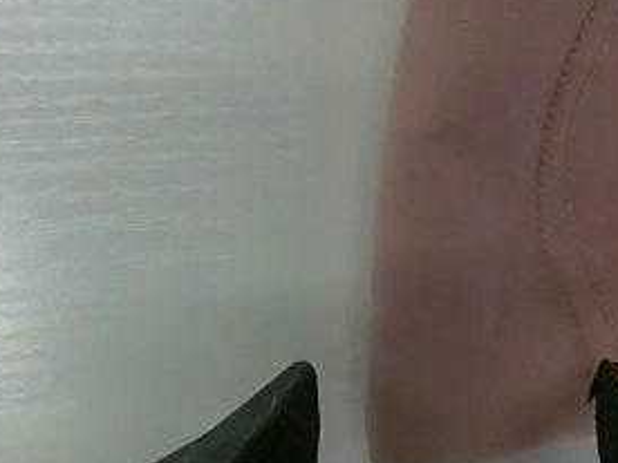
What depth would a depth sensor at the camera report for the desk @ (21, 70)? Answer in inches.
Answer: 6.0 in.
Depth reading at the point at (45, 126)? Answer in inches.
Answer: 6.0 in.
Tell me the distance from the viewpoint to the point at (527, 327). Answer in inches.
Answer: 6.5 in.
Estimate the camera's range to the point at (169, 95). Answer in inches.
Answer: 6.1 in.
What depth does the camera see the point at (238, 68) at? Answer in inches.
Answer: 6.2 in.
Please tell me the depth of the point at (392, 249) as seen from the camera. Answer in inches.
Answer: 6.3 in.
